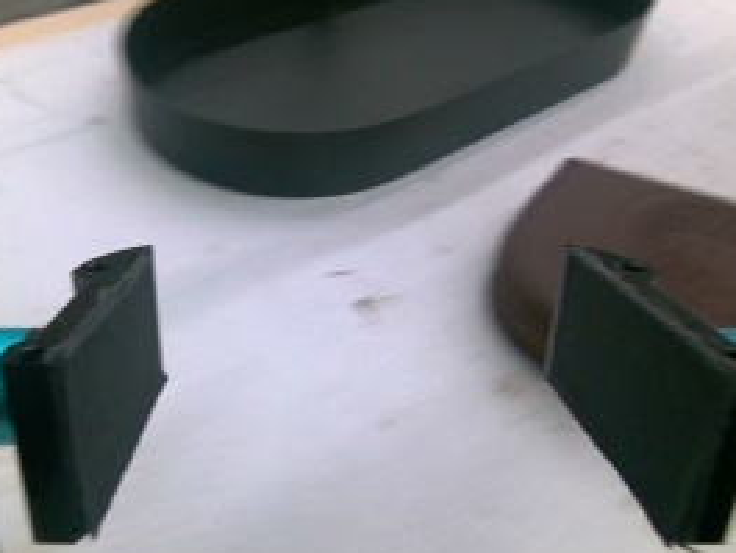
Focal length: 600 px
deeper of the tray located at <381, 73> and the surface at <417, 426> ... The tray located at <381, 73>
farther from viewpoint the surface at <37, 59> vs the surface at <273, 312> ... The surface at <37, 59>
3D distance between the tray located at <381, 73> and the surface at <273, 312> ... 16.7 centimeters
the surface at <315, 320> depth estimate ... 19.0 centimeters
